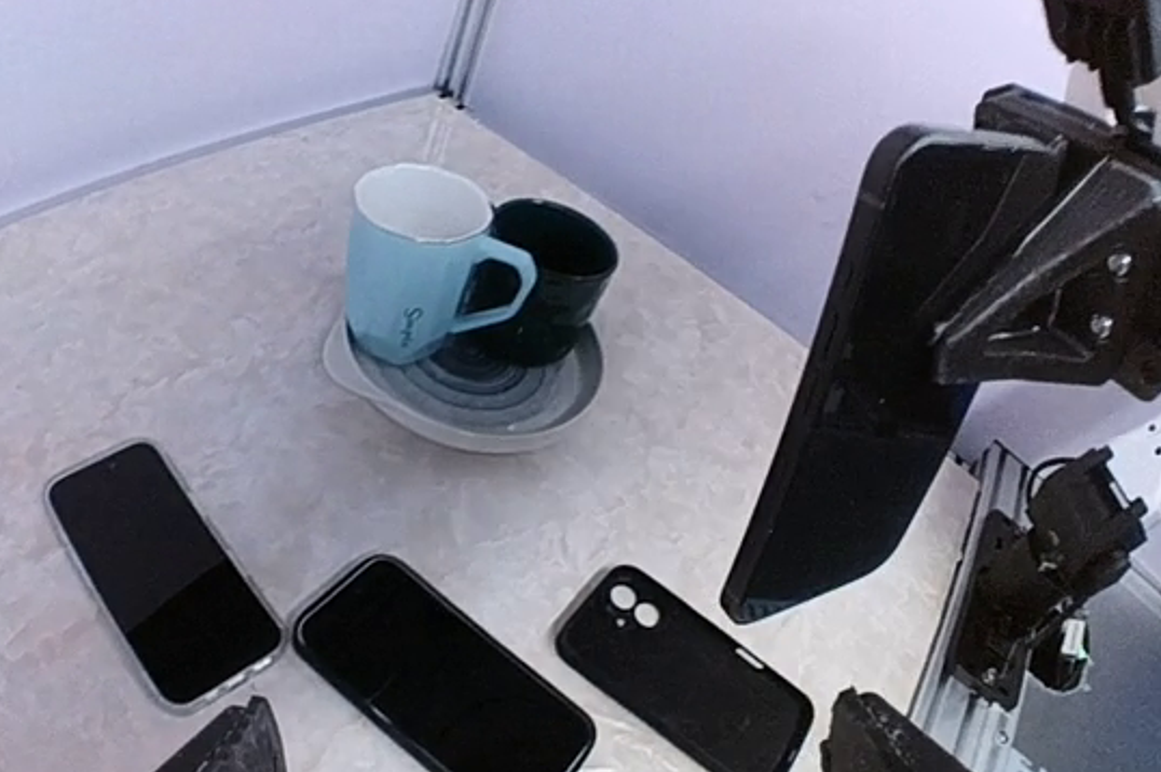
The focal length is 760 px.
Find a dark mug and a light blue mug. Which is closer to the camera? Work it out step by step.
Dark mug: at (570, 249), depth ≈ 53.5 cm
Light blue mug: at (406, 216), depth ≈ 44.8 cm
Compare the depths: 44.8 < 53.5
Closer to the camera: light blue mug
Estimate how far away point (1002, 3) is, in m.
0.511
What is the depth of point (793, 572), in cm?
18.5
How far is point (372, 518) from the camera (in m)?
0.418
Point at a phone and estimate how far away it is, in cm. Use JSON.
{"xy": [436, 682], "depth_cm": 34.9}
